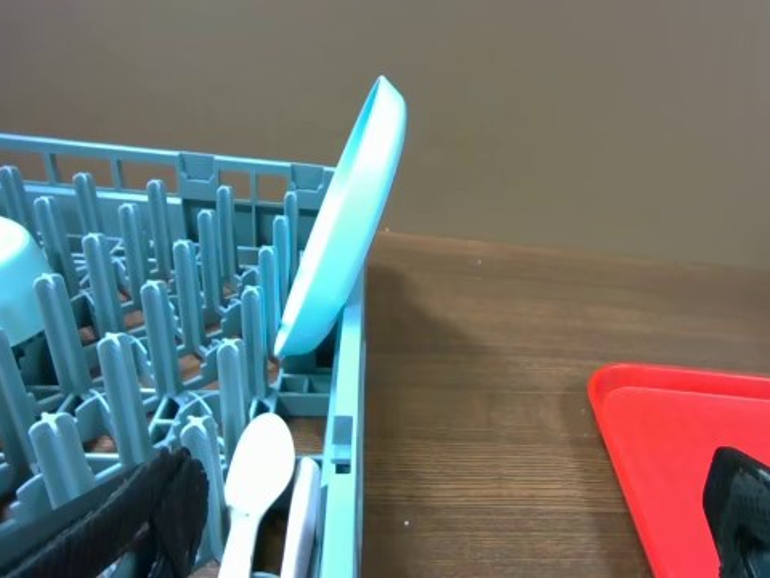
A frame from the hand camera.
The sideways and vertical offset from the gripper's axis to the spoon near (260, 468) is 9 centimetres left and 11 centimetres down.
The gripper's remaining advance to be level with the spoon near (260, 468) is 11 centimetres.
